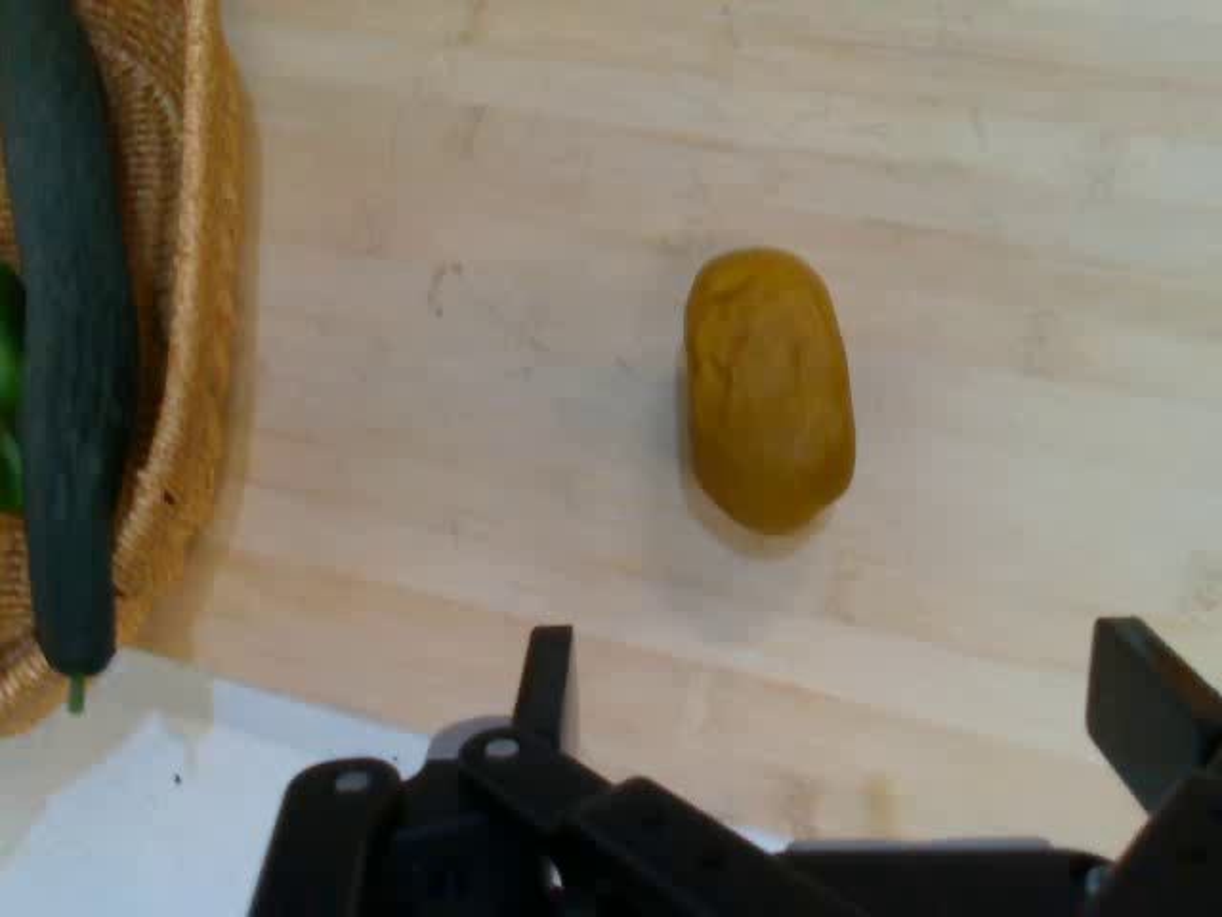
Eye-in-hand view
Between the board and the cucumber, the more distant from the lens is the board.
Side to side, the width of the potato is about 5.1 cm.
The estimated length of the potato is 9.3 cm.
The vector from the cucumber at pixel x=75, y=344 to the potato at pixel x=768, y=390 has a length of 23.0 cm.
